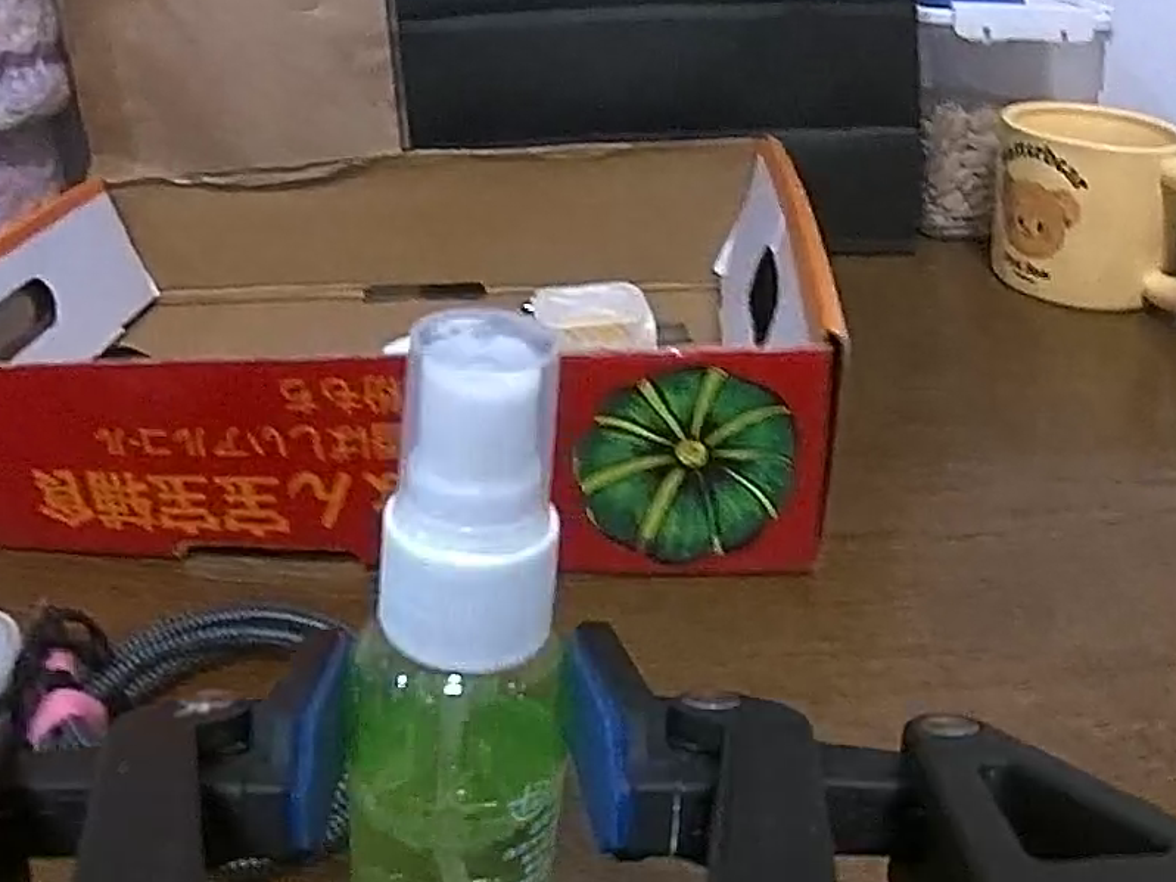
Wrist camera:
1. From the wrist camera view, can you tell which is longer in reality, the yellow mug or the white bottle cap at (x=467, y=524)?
yellow mug
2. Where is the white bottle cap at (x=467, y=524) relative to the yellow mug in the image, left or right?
left
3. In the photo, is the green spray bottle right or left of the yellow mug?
left
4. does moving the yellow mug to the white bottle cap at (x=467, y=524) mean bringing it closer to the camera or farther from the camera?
closer
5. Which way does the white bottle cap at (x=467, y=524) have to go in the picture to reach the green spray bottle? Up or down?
down
